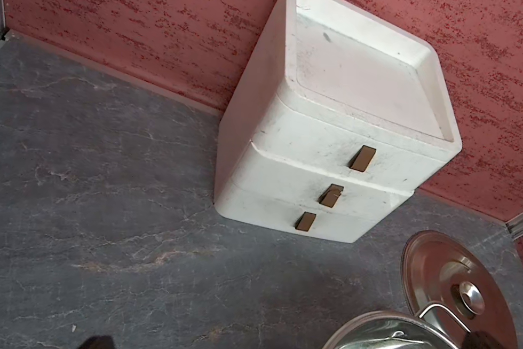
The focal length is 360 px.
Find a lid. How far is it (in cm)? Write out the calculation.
Pixel: (446, 277)
Opposite edges: (403, 254), (516, 336)
Apparent size = √((516 - 403)² + (336 - 254)²) = 140 px
Actual size ≈ 26.1 cm
Depth = focal length · actual size / apparent size = 360 · 26.1 / 140 = 67.1 cm
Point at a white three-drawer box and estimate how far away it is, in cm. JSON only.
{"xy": [340, 130], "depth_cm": 42.5}
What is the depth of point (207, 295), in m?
0.472
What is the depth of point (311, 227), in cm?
58.4
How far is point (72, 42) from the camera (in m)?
0.603
